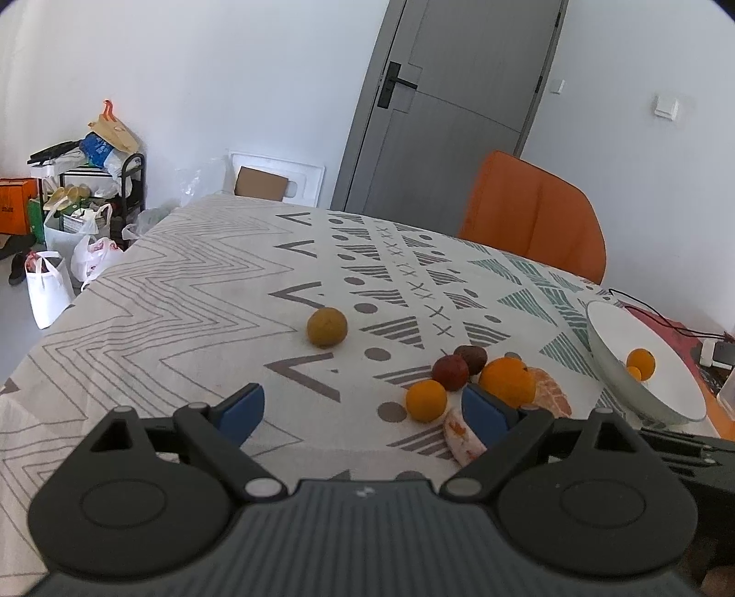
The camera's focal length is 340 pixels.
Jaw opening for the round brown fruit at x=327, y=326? 2.7 centimetres
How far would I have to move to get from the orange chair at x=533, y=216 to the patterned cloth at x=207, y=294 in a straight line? 78.7 centimetres
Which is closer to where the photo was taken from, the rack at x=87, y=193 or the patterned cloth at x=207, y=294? the patterned cloth
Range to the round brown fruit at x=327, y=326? 21.8 centimetres
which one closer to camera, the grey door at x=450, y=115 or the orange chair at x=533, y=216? the orange chair
